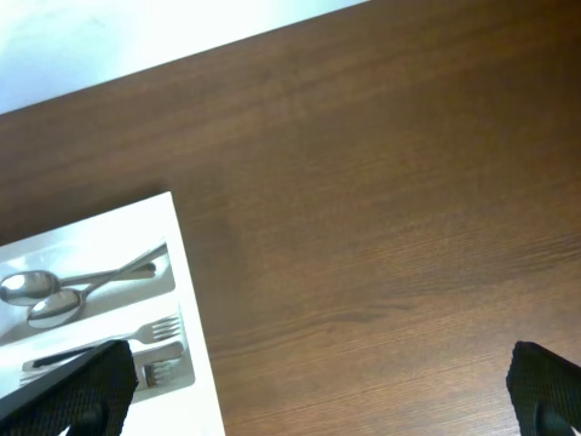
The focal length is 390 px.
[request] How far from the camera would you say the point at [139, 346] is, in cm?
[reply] roughly 48.0 centimeters
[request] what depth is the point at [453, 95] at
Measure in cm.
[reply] roughly 49.9 centimeters
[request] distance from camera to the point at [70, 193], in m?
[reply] roughly 0.551 meters
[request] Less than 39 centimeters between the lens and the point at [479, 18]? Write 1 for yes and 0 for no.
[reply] 0
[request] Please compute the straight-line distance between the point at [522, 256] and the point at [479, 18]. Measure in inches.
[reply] roughly 13.0 inches
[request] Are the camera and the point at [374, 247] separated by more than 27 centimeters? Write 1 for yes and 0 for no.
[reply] 1
